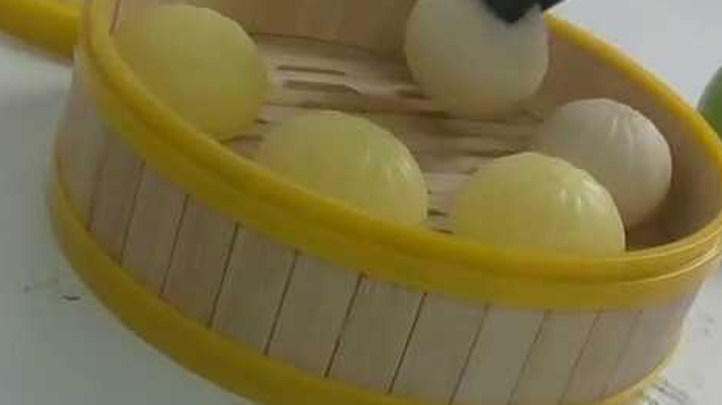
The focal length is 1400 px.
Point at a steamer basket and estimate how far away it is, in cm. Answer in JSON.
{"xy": [409, 334], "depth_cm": 38.6}
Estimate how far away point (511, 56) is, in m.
0.511
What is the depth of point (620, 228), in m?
0.435
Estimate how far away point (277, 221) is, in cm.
37.5
